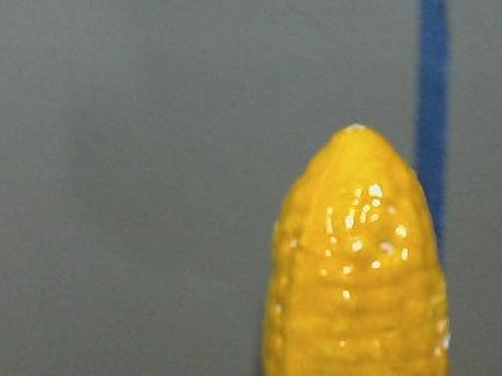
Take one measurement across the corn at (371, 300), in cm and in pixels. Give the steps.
Actual size ≈ 3.6 cm
Endpoints: (267, 300), (447, 300)
Size in pixels = 447 - 267 = 180 px
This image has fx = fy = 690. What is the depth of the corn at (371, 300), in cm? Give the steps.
Distance from the camera = focal length × actual size / size in pixels = 690 × 3.6 / 180 = 13.8 cm
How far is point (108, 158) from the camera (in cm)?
23.6
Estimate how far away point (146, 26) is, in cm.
23.4
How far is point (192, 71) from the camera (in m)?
0.232
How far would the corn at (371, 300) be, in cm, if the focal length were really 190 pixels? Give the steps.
Distance from the camera = focal length × actual size / size in pixels = 190 × 3.6 / 180 = 3.8 cm
